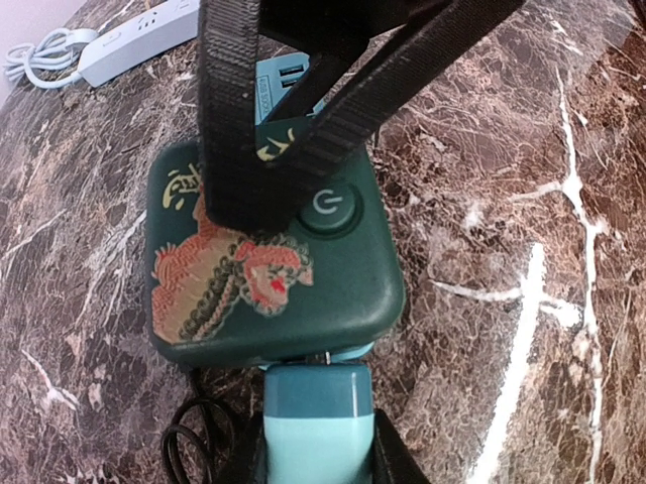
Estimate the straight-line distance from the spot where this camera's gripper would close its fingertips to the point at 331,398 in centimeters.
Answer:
2.7

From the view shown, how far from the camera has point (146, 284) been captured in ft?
0.221

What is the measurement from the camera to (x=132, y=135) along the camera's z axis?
215 millimetres

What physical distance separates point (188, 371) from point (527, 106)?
9.54 inches

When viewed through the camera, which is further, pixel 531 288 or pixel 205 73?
pixel 531 288

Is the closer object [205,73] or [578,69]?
[205,73]

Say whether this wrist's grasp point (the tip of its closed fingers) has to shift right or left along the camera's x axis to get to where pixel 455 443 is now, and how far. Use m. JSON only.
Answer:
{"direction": "right", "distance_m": 0.059}

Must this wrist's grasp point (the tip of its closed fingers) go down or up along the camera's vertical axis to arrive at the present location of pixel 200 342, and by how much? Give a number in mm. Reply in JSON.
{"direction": "up", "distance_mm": 35}

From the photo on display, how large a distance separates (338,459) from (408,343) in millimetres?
82

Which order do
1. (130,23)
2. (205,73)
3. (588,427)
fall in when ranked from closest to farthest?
1. (205,73)
2. (588,427)
3. (130,23)

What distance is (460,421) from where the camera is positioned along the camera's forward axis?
0.128 m

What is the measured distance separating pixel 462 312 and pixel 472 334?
1.1cm

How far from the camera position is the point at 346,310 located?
2.50 inches

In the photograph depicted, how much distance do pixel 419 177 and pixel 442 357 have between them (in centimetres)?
8.8

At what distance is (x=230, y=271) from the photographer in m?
0.067

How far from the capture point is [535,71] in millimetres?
181

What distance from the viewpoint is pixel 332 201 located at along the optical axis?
6.9 centimetres

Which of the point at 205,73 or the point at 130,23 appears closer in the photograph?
the point at 205,73

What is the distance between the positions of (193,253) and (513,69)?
22.8cm

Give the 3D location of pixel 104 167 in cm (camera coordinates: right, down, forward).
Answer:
(-14.8, -5.3, 21.0)

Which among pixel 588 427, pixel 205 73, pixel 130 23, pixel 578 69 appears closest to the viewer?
pixel 205 73

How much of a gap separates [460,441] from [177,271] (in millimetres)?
135

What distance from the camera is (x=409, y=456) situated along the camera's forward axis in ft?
0.216

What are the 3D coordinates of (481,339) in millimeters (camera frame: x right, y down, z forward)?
(75, 43, 138)

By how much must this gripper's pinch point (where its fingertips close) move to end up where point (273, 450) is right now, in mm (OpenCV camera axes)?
(-12, -6, -22)

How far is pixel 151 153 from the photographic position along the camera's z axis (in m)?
0.205

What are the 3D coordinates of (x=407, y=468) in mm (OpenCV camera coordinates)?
(20, 48, 61)
